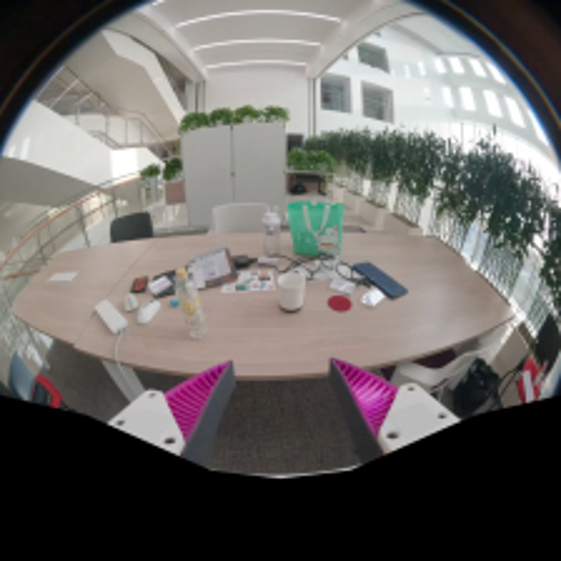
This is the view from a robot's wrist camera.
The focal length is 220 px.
Operator: How far away from the viewer does the spot at x=133, y=151 sit?
Robot: Approximately 3.78m
Operator: How much distance separates the camera from the long oval wooden desk at x=251, y=321?
Robot: Approximately 0.69m
Operator: What distance separates the white cabinet at x=234, y=164 from the camera?
Robot: Approximately 2.89m
Operator: Is the spot at x=271, y=249 located more distant from the camera compared to the spot at x=149, y=284? (Y/N)
Robot: Y
Operator: What's the depth of the spot at x=391, y=146 in this frame?
Robot: Approximately 2.76m
Operator: What's the distance from my viewpoint to the spot at x=411, y=304?
Robot: Approximately 0.75m
